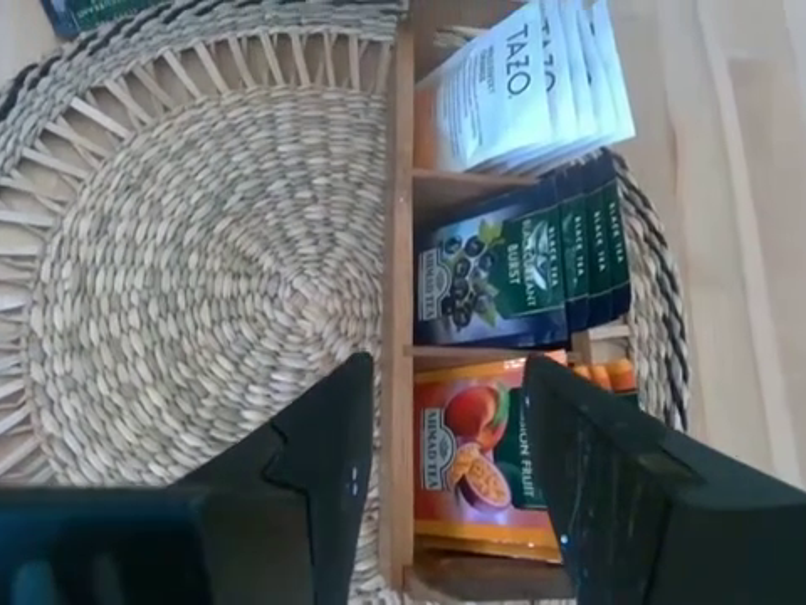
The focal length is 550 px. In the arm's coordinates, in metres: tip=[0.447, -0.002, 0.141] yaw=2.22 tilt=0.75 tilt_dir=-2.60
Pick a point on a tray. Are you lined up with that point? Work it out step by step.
Tray: pixel (400, 252)
Where the gripper would land if lowered straight down: (403, 453)
Gap right in the picture ≈ -0.002 m
Gap up in the picture ≈ 0.075 m
Picture right, in the arm's axes = (cos(yaw), sin(yaw)) = (cos(2.22), sin(2.22)) = (-0.605, 0.797)
Picture up, in the arm's axes = (-sin(yaw), cos(yaw)) = (-0.797, -0.605)
Move = gap right × picture right + gap up × picture up = -0.002 × (-0.605, 0.797) + 0.075 × (-0.797, -0.605) = (-0.059, -0.047) m
Goal = tip + move = (0.447, -0.002) + (-0.059, -0.047) = (0.388, -0.049) m
Length of the move = √((-0.059)² + (-0.047)²) = 0.075 m
Lined up (within 0.02 m)? 0.075 ≥ 0.02, so no
